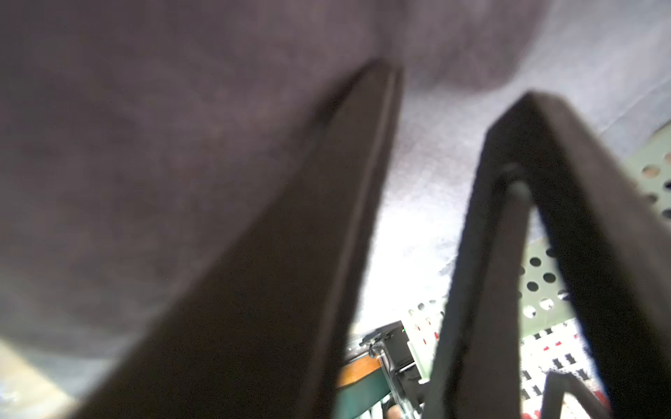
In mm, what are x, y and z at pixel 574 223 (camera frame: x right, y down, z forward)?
(52, 4, 50)

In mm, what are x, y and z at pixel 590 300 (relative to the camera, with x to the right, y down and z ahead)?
(51, 18, 47)

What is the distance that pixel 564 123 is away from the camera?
65 mm

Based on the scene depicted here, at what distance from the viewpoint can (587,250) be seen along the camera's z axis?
0.047m

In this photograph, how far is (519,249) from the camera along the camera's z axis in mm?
75

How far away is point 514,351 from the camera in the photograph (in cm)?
6.7

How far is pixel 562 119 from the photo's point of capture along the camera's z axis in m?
0.066

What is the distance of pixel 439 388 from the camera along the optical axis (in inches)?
2.69

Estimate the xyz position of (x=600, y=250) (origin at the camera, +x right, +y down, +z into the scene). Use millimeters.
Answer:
(52, 9, 46)

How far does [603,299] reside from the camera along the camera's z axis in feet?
0.149

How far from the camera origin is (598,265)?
0.151 ft

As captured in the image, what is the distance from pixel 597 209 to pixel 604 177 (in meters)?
0.011

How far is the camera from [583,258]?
0.048 metres

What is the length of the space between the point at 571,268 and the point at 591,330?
1.1 cm
